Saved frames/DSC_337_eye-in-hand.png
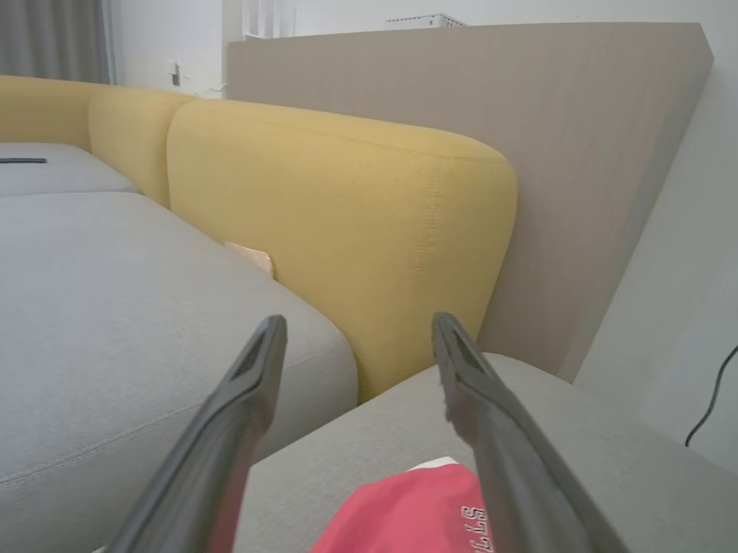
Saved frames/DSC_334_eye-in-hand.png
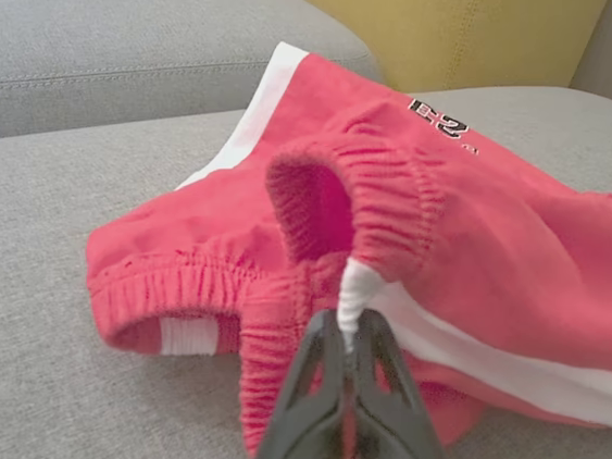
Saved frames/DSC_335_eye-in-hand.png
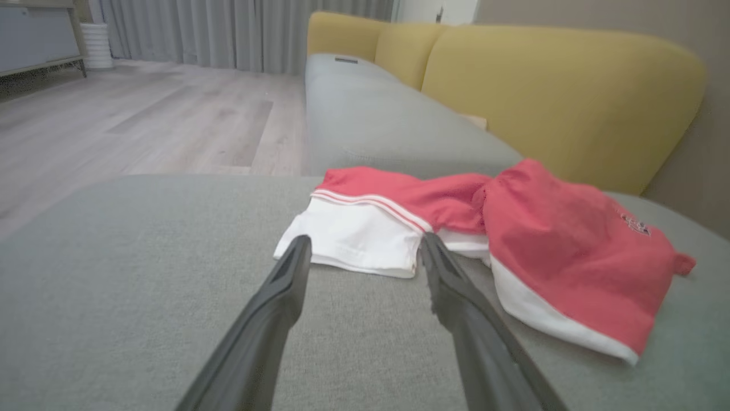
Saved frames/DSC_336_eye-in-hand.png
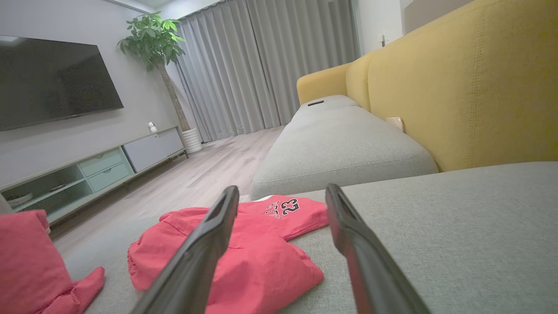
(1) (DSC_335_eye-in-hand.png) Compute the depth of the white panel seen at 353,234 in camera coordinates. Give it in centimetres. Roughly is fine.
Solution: approx. 27 cm
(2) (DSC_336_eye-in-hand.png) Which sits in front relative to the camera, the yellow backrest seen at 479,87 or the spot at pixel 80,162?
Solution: the yellow backrest seen at 479,87
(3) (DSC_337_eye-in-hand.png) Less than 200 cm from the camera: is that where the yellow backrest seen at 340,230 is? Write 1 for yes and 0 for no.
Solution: 1
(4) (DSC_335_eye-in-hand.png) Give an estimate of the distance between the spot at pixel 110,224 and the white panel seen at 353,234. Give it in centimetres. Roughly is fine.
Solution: approx. 24 cm
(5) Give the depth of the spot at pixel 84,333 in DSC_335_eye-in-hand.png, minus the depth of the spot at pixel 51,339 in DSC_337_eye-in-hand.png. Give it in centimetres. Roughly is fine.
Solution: -30 cm
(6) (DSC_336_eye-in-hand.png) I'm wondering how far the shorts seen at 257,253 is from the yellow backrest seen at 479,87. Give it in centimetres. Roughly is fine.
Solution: approx. 57 cm
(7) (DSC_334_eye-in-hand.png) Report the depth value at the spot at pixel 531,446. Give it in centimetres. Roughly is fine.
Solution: approx. 17 cm
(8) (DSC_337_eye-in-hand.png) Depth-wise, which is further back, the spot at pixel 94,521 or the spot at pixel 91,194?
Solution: the spot at pixel 91,194
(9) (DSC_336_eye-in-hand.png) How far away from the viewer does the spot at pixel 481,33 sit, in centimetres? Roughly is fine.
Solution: approx. 41 cm
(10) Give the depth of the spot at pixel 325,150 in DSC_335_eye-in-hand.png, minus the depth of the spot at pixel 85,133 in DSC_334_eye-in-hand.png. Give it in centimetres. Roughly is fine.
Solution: 38 cm
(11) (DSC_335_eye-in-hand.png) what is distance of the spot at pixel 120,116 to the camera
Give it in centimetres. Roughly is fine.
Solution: approx. 149 cm
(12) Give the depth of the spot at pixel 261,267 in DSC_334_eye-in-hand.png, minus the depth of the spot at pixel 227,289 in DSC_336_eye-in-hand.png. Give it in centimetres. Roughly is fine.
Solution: -6 cm
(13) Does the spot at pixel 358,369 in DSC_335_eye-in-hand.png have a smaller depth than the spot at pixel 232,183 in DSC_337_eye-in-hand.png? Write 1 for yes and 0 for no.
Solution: 1
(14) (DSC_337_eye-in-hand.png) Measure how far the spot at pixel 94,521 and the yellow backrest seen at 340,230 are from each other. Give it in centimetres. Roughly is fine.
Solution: approx. 54 cm
